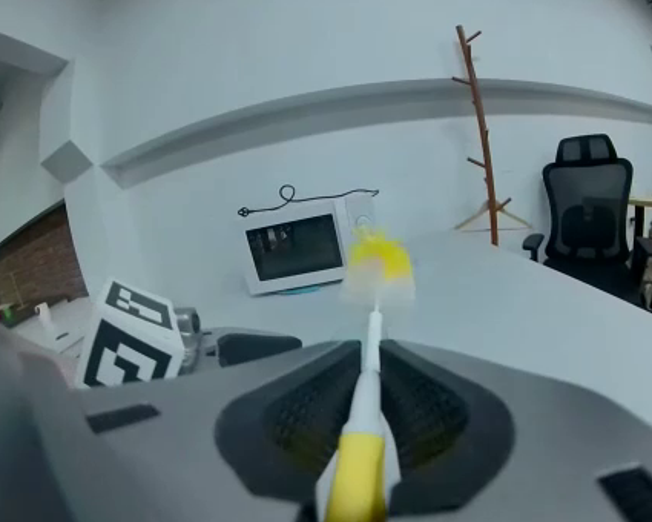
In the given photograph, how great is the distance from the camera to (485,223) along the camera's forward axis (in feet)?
3.18

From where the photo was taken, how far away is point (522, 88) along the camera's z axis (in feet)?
2.55

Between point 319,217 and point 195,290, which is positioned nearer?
point 319,217

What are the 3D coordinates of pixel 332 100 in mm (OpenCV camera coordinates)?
(6, -749, 937)

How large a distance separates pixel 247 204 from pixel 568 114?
2.06m

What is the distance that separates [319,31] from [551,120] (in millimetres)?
1452

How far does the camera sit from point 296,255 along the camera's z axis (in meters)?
0.69

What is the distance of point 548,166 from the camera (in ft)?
2.84

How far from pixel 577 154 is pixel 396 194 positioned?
1.08 meters

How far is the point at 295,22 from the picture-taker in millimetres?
729

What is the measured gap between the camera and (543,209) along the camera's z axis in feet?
3.31

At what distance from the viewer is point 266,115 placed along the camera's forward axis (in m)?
0.99

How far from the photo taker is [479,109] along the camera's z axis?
72.0 centimetres

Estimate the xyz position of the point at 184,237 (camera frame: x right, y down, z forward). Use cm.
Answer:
(-76.2, -10.8, 118.4)

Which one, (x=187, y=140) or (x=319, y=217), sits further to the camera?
(x=187, y=140)

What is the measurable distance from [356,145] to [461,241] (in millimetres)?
652

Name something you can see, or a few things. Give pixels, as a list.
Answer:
- brush (362,442)

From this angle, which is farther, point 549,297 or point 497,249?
point 497,249
